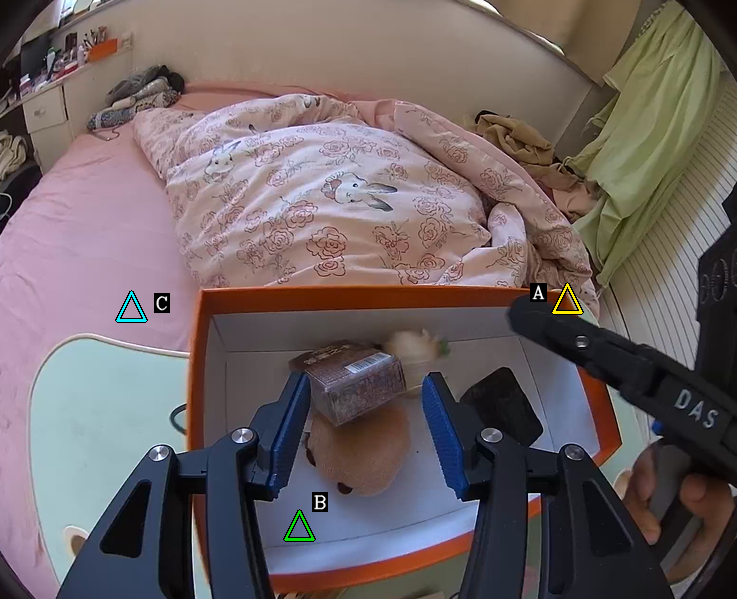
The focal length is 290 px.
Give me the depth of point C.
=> about 37.2 cm
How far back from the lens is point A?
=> about 18.5 cm
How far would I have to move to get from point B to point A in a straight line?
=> about 23.5 cm
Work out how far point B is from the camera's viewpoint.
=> about 12.0 cm
